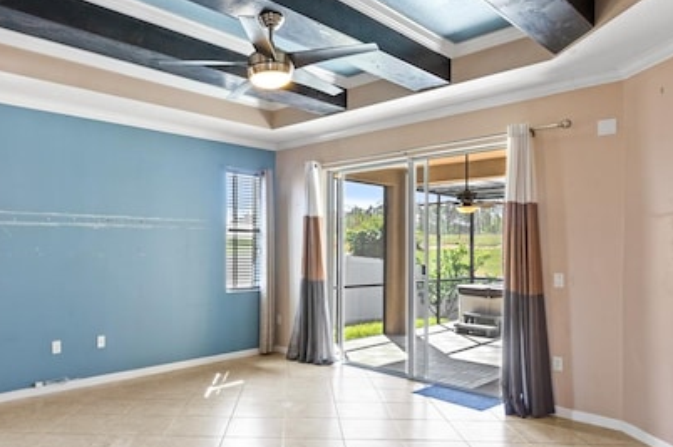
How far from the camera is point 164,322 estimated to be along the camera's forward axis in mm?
5228

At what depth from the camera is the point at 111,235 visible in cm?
484

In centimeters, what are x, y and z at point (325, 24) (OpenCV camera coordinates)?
(-8, -128, 315)

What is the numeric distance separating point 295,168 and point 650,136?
12.5 ft

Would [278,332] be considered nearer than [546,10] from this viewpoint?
No

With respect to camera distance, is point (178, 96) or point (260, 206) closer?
point (178, 96)

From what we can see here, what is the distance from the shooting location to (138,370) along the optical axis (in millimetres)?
4975

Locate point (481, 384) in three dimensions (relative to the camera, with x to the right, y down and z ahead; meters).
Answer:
(1.45, 1.64, 4.96)

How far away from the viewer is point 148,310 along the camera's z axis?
510 centimetres

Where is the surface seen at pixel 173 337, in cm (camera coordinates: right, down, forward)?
(-186, 129, 530)

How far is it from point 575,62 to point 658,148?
845 mm

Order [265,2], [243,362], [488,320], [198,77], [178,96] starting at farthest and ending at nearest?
[488,320]
[243,362]
[178,96]
[198,77]
[265,2]

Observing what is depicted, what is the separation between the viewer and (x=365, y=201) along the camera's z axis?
6277 mm

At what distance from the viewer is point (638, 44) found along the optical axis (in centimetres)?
345

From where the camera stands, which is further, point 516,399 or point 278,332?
point 278,332

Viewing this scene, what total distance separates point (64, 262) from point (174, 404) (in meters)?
1.77

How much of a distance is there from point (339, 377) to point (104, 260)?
2749mm

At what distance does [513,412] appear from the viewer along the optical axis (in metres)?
4.08

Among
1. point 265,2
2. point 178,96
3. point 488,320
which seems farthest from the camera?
point 488,320

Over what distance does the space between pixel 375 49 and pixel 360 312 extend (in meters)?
4.41

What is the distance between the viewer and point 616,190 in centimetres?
388

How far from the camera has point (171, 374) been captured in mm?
5115

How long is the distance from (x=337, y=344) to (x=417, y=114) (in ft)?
9.53
